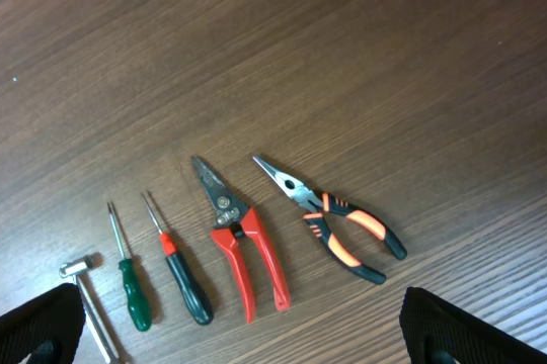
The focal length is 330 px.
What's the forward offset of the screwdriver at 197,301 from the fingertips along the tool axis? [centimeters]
Approx. 16.4 centimeters.
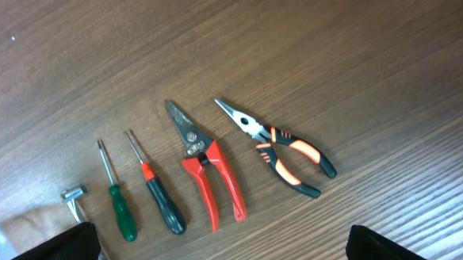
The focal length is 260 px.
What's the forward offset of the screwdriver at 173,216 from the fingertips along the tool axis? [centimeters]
Approx. 17.0 centimeters.
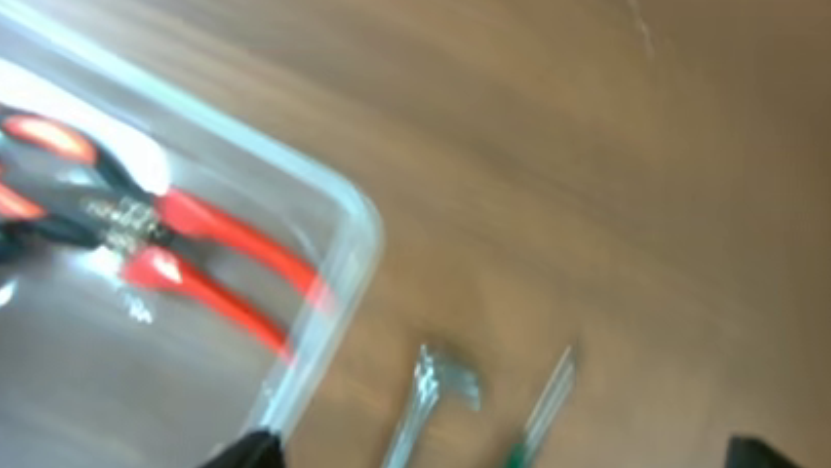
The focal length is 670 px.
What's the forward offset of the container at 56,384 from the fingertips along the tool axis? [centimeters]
Approx. 19.0 centimeters.
